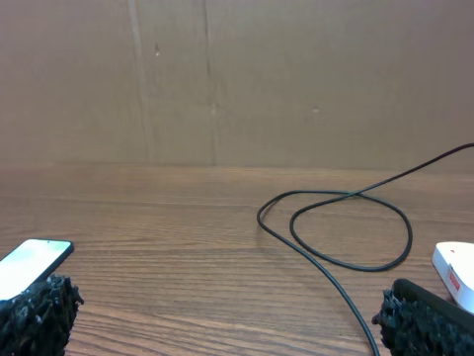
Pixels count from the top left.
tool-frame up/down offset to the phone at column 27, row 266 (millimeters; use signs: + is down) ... 188
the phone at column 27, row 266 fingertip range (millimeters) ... 391
